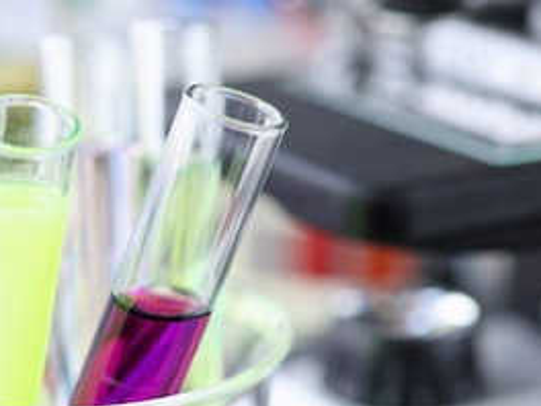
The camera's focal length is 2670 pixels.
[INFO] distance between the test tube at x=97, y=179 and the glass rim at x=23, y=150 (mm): 57
